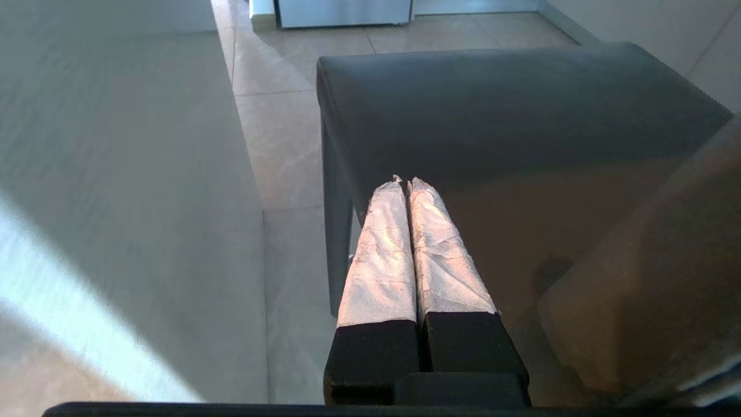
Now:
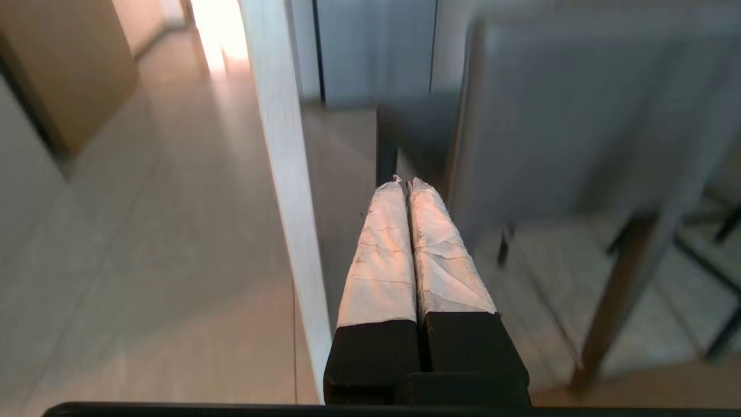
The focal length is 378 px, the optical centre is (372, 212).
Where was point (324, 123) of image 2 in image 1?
[280, 52]
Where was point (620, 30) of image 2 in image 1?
out of view
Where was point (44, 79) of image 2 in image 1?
out of view
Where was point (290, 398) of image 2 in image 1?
out of view
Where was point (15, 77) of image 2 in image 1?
out of view
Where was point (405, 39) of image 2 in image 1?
out of view
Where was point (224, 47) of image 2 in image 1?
out of view
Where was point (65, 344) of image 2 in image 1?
out of view
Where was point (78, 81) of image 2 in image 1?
out of view
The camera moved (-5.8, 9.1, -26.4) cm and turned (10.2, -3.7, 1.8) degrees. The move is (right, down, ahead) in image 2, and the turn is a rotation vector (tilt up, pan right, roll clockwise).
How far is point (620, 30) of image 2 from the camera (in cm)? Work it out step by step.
In image 1: out of view, so can't triangulate
Depth ≈ 35.4 cm
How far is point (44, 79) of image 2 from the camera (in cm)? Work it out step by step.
In image 1: out of view, so can't triangulate
Depth ≈ 163.0 cm
